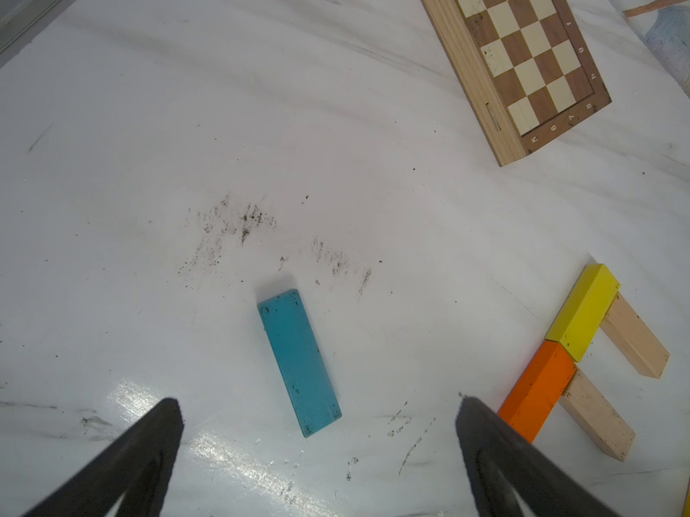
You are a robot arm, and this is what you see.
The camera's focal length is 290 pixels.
[INFO] the teal-blue plank @ (283, 313) major axis length (cm): 8.9
[INFO] the teal-blue plank @ (283, 313) width across (cm): 2.9
[INFO] farther from camera (the teal-blue plank @ (283, 313) vs the yellow block @ (593, 293)): yellow block
